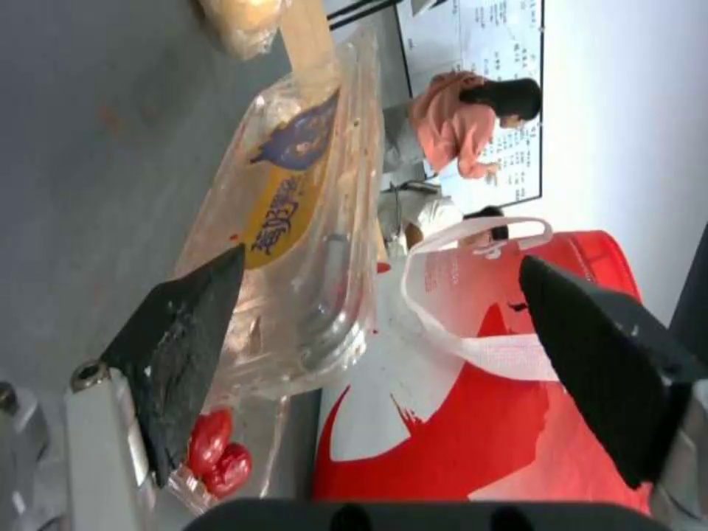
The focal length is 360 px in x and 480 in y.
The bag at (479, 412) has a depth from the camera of 26.2 cm.
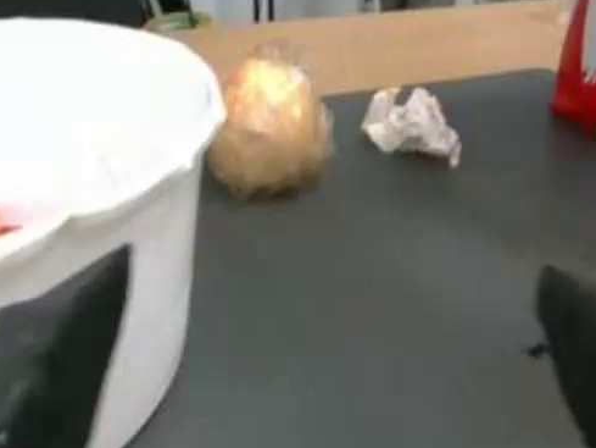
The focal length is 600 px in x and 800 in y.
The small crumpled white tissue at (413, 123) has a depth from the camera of 44.0 cm.
